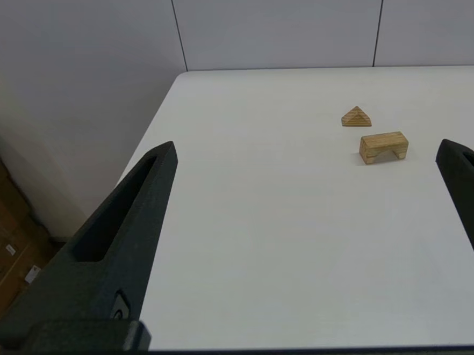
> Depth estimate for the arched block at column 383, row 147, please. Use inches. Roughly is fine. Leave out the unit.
19
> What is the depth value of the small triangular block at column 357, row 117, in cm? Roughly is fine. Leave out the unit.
56
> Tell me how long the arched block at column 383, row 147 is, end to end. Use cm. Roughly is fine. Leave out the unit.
7
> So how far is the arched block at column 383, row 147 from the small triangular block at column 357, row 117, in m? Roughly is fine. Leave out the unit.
0.10
